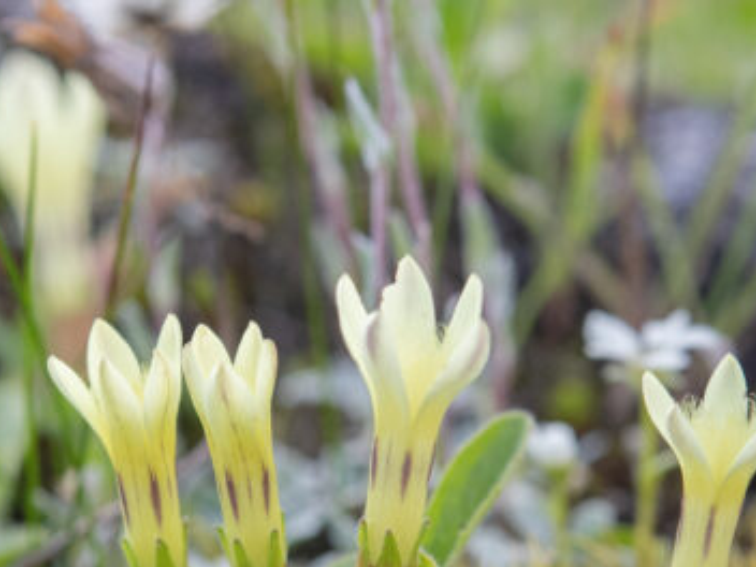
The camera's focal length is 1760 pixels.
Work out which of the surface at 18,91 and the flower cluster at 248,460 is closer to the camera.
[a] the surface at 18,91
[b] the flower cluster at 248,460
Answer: b
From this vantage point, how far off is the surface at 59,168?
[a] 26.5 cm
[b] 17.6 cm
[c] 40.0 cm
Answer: a
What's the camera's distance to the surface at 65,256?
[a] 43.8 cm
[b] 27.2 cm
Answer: b
